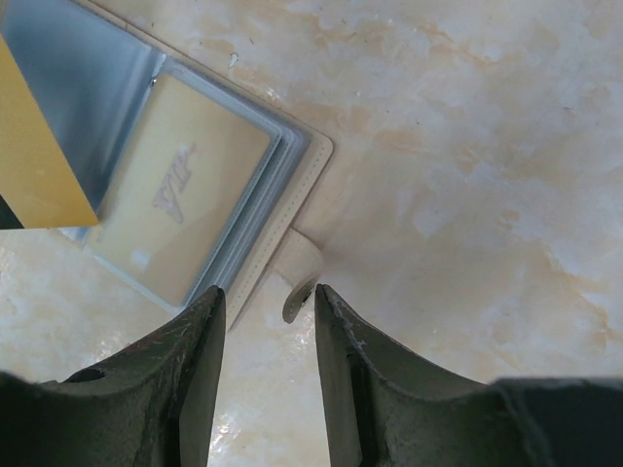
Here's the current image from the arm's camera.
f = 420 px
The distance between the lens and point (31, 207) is 16.6 centimetres.
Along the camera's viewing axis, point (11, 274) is 20.7 centimetres out.
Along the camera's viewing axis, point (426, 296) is 18.6 centimetres out.
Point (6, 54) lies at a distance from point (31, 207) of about 6.6 centimetres.
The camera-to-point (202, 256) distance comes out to 17.6 centimetres.
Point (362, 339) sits 9.6 centimetres from the camera.
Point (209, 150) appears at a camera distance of 16.6 centimetres.
